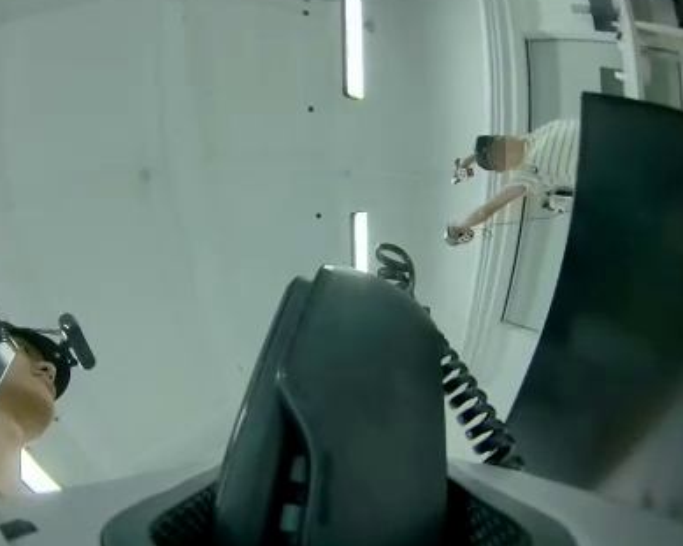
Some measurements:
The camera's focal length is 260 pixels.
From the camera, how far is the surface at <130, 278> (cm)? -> 170.9 cm
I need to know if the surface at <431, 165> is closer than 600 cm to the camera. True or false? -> true
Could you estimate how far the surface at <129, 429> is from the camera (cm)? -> 169.4 cm
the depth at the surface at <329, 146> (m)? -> 2.805 m
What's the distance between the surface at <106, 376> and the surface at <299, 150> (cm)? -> 267.4 cm
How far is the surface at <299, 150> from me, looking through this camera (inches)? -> 101.4 in
